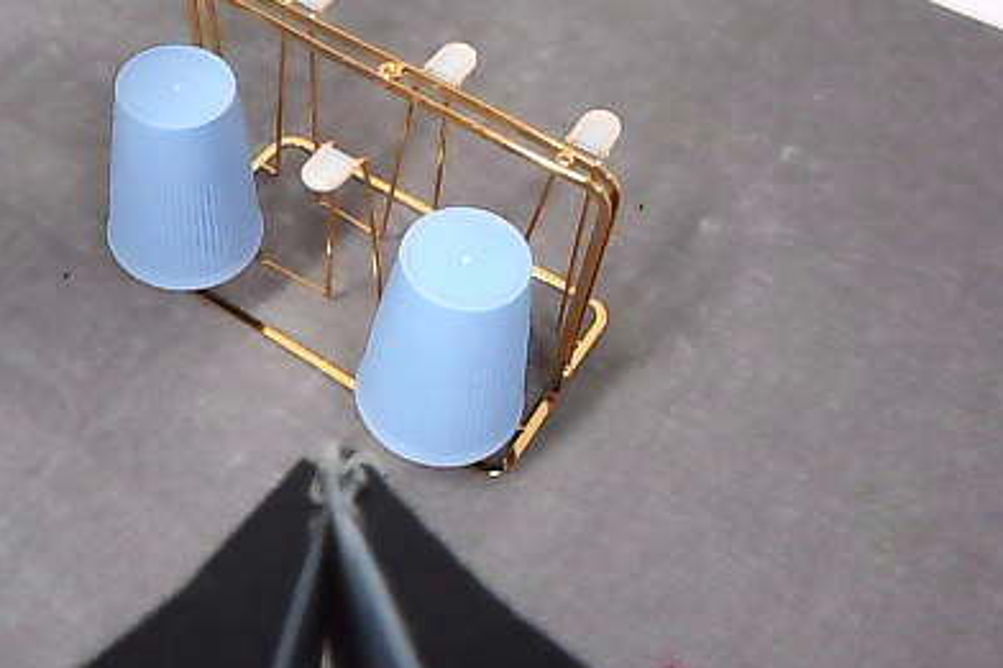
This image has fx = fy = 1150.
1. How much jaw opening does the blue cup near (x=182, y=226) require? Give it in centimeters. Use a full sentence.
The blue cup near (x=182, y=226) is roughly 6.5 centimeters across.
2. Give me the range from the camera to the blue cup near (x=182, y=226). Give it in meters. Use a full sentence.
The blue cup near (x=182, y=226) lies at roughly 0.554 meters from the camera.
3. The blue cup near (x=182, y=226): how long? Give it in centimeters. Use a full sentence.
Lengthwise, the blue cup near (x=182, y=226) comes in at around 12.2 centimeters.
